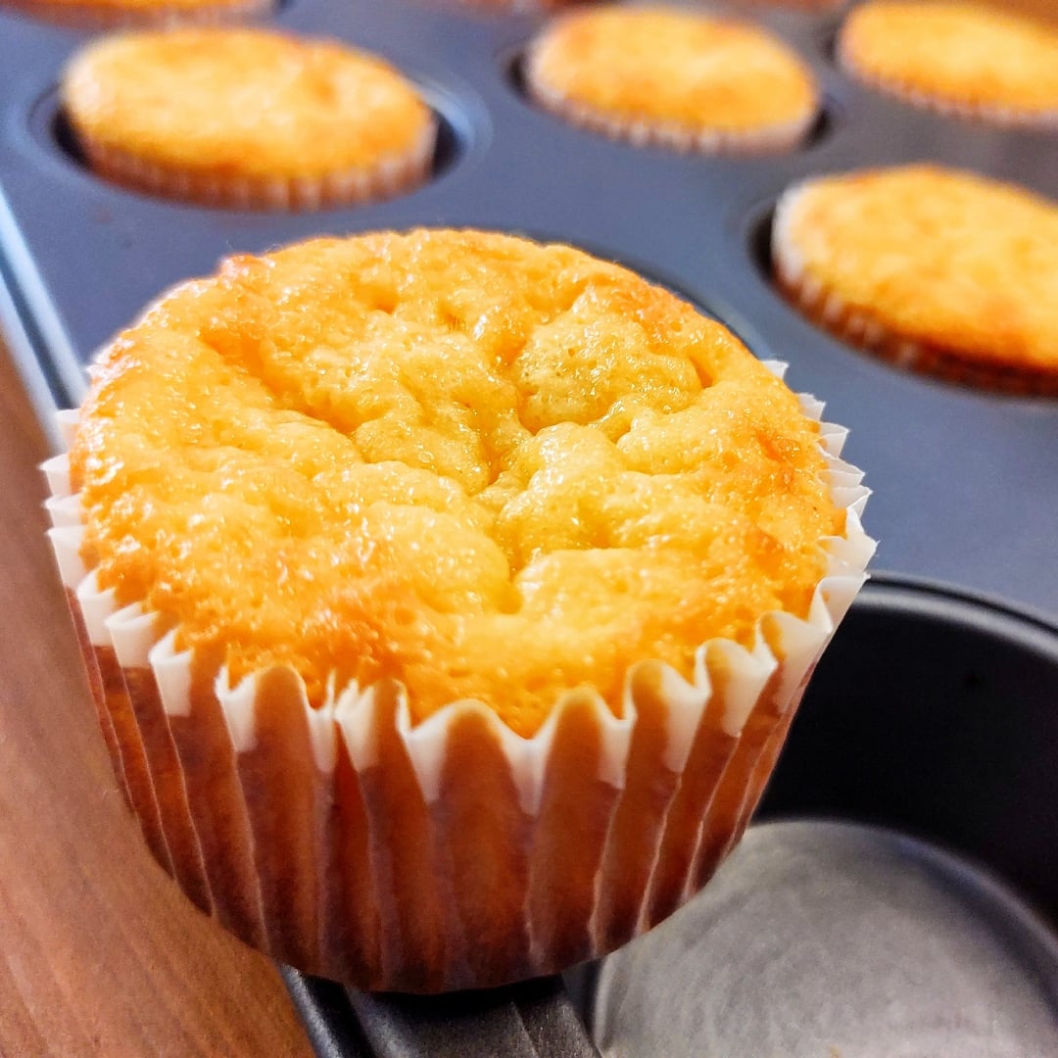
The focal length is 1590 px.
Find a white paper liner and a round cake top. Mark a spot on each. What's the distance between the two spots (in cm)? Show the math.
White paper liner: at (408, 807), depth ≈ 12.9 cm
Round cake top: at (447, 474), depth ≈ 14.4 cm
Offset in the image plane ≈ 2.8 cm
Depth offset = 14.4 - 12.9 = 1.5 cm
Total distance = sqrt(offset in the image plane^2 + depth offset^2) = sqrt(2.8^2 + 1.5^2) = 3.2 cm
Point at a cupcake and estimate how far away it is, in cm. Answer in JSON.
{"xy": [447, 599], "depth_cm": 13.1}
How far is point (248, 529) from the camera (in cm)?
13.2
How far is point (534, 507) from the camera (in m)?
0.14
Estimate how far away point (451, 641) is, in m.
0.13
